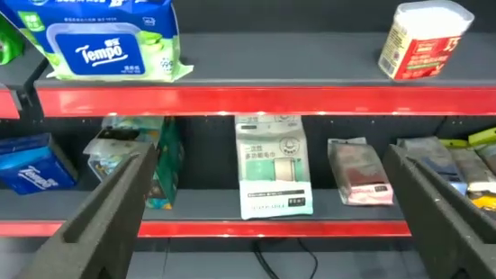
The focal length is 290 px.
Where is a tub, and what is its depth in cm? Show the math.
Pixel: (423, 38)
Edge pixels: (393, 20), (449, 57)
Apparent size = √((449 − 393)² + (57 − 20)²) = 67 px
True size ≈ 8.8 cm
Depth = focal length × true size ÷ apparent size = 290 × 8.8 ÷ 67 = 38.1 cm
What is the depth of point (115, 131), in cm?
62.9
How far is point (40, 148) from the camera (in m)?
0.69
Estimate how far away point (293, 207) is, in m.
0.71
